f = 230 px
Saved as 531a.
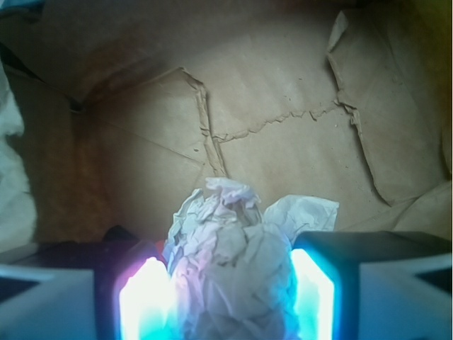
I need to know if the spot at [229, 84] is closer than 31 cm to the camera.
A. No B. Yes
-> B
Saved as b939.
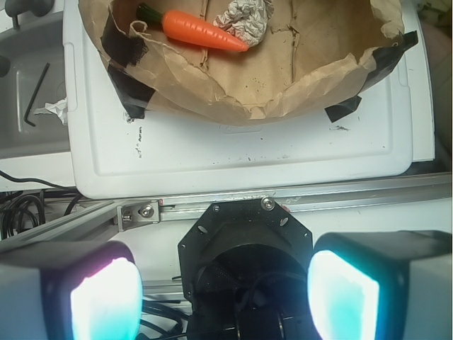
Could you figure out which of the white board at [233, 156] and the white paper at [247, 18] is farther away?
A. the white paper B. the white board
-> B
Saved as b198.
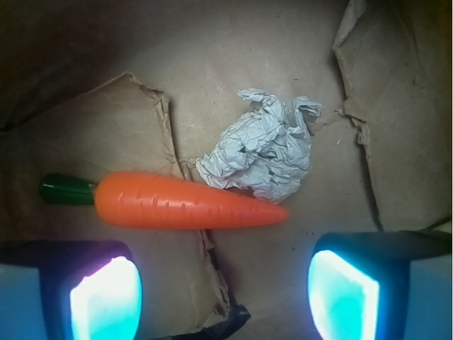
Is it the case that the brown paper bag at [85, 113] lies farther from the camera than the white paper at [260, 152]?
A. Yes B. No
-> A
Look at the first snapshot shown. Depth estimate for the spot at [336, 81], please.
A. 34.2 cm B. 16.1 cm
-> B
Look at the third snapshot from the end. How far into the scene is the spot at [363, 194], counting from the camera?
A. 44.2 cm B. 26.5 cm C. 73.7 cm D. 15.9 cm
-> D
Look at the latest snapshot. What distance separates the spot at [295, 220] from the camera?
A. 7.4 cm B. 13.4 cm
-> B
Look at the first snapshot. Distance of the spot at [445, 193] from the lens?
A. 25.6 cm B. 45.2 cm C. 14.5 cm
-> C
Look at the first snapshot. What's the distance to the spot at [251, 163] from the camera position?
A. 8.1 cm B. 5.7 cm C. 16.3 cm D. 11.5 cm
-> C
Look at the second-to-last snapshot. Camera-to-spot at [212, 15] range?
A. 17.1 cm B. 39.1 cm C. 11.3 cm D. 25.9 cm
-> D
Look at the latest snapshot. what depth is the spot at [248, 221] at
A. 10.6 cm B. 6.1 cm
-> A
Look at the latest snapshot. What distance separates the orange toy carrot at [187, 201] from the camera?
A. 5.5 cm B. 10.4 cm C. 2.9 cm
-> B
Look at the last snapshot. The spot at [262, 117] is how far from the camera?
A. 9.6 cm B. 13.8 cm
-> A
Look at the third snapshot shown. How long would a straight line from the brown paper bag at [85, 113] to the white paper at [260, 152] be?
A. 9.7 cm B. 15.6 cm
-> A
